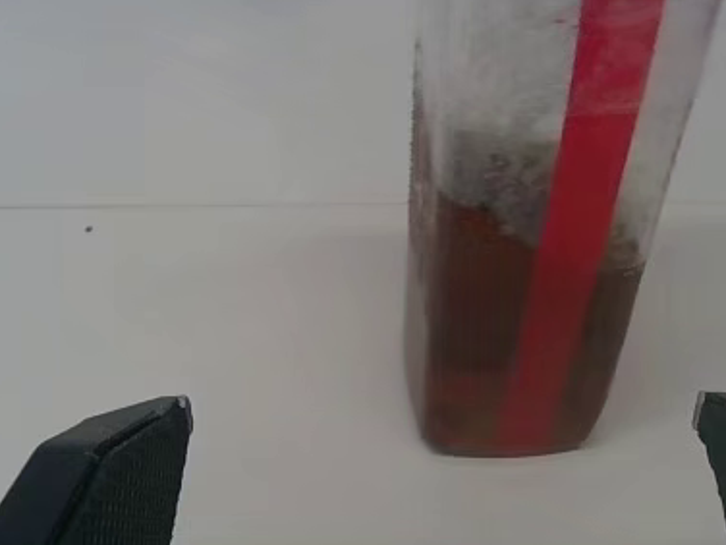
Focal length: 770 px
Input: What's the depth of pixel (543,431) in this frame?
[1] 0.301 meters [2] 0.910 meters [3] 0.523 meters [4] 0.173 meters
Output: 4
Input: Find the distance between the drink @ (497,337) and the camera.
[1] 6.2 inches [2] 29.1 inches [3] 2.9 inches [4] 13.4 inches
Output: 1
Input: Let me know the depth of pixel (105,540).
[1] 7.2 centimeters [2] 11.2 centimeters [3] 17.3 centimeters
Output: 1
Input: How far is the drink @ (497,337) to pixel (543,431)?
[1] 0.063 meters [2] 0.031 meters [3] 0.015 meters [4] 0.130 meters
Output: 2
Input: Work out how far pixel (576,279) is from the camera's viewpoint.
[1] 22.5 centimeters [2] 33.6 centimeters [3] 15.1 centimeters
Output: 3
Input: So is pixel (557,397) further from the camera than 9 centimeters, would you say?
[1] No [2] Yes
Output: 2
